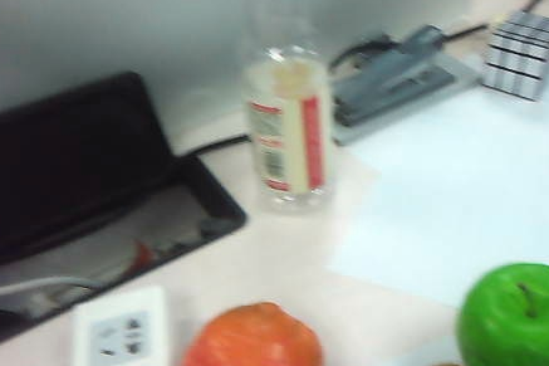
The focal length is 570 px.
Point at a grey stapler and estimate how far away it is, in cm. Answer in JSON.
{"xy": [415, 73], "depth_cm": 55.5}
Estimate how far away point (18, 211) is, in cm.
44.5
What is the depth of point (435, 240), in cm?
43.2
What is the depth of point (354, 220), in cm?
44.9
